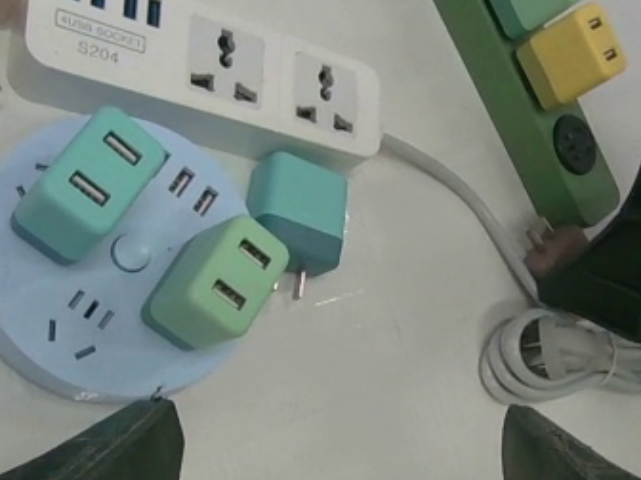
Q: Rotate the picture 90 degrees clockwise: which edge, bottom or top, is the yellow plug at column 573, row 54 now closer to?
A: bottom
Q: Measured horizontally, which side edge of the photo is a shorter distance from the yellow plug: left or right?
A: right
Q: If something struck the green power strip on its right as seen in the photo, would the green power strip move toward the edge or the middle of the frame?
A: the middle
